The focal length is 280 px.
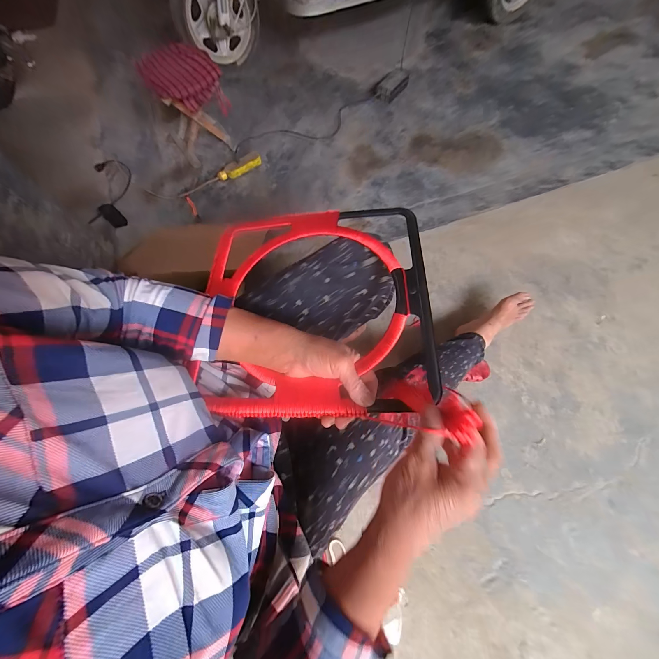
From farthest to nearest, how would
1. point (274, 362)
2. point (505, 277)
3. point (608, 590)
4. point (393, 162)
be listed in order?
point (393, 162) > point (505, 277) > point (608, 590) > point (274, 362)

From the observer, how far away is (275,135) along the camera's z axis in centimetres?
129.3

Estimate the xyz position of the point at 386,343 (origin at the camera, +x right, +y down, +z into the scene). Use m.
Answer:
(0.073, 0.018, 0.356)

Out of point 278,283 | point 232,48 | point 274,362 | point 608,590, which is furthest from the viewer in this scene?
point 232,48

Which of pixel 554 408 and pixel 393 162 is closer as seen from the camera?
pixel 554 408

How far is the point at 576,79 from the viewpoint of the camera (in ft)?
4.400

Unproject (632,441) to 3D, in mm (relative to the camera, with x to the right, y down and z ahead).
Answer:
(804, 296, 741)

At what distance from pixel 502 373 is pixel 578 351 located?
243 millimetres

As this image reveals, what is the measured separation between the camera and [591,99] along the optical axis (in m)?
1.306

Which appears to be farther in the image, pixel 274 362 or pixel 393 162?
pixel 393 162

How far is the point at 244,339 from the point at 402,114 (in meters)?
1.478

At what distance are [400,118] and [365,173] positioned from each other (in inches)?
15.15

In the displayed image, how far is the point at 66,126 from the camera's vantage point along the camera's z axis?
140.9 cm

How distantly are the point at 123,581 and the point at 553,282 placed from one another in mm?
1189

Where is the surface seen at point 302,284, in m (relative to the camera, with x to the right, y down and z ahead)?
(-0.039, -0.066, 0.412)

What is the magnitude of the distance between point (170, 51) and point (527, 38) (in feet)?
6.380

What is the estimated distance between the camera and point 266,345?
336 mm

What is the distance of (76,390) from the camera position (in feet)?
0.660

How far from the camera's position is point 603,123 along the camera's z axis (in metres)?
1.257

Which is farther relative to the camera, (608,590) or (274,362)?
(608,590)

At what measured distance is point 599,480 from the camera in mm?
709

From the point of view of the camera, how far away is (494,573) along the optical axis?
64.4 cm

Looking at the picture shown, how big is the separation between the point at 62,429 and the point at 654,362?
4.041 ft
